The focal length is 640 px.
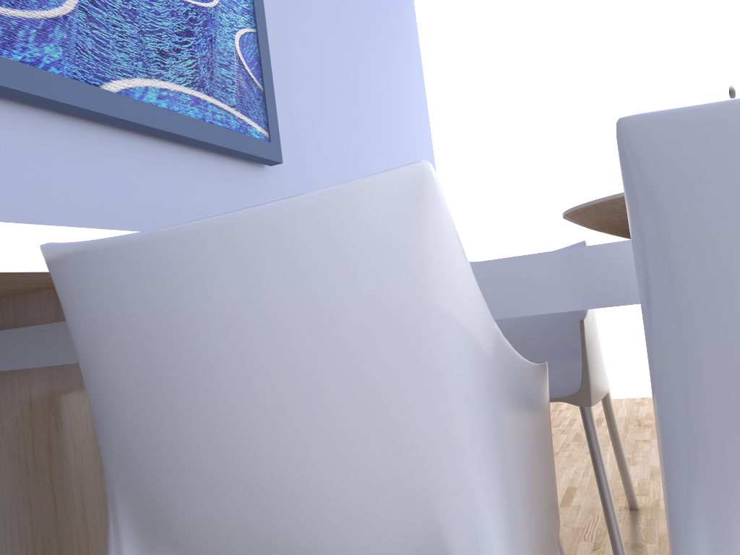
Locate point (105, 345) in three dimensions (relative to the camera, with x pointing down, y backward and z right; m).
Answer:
(0.06, -0.60, -0.25)

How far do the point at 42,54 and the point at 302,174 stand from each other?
3.82 ft

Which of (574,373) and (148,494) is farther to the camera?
(574,373)

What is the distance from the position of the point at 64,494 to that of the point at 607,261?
0.96 meters

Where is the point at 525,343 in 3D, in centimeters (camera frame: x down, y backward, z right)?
(20, -192, 47)

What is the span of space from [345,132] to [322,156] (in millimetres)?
282

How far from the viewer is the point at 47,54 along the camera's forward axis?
1.35m

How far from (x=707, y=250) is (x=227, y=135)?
166 centimetres

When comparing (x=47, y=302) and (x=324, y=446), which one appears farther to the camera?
(x=47, y=302)

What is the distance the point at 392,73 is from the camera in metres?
3.47

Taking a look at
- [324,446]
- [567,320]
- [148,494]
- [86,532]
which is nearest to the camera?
[324,446]

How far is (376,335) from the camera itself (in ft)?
1.67

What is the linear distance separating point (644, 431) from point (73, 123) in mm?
2464

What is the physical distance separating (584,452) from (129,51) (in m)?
2.13

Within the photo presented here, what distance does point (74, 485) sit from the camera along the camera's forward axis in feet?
3.55

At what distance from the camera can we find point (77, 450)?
1.08 m

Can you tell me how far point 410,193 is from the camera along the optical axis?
1.63 ft

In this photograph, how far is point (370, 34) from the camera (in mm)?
3247

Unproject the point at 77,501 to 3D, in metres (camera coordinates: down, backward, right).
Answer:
(0.38, -1.08, -0.49)

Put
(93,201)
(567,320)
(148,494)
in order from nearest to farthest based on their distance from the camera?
1. (148,494)
2. (93,201)
3. (567,320)

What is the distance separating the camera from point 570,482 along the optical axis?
7.16 ft

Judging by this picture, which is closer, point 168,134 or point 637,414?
point 168,134

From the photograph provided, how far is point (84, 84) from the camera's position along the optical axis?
56.2 inches
